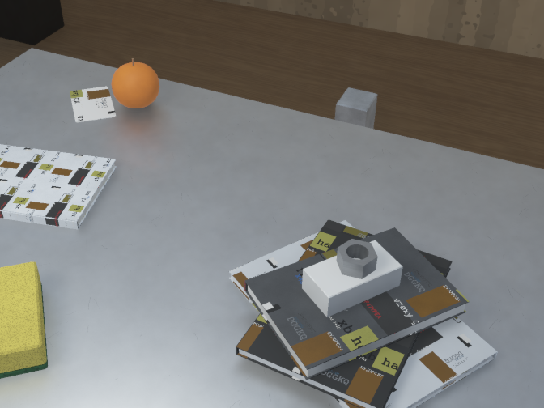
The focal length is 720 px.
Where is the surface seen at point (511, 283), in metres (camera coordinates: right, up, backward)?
(0.243, -0.081, -0.737)

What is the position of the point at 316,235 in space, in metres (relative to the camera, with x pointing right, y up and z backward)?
(0.047, -0.034, -0.774)

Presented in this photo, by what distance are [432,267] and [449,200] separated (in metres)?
0.16

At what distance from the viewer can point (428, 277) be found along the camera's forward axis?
692mm

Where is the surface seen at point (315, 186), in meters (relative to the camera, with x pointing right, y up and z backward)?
(0.052, 0.021, -0.859)

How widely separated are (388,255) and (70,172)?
0.40 metres

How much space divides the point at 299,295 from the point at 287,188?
21.4 centimetres

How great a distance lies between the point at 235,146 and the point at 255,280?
0.920 feet

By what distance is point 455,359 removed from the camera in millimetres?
647

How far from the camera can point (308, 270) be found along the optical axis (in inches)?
25.89

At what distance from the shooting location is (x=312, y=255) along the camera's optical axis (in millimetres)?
734

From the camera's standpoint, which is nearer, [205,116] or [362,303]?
[362,303]

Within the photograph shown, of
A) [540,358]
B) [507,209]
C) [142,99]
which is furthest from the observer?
[142,99]

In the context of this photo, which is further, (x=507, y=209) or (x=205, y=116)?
(x=205, y=116)

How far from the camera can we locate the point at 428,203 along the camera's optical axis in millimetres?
837

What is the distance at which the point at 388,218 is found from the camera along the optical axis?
2.671ft

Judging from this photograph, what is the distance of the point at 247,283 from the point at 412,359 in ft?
0.54

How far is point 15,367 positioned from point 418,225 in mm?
442

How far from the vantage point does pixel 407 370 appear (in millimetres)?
636

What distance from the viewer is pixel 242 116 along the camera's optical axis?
980mm

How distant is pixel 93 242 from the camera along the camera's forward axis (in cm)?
77.4

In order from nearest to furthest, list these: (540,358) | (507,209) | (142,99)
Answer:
(540,358) < (507,209) < (142,99)
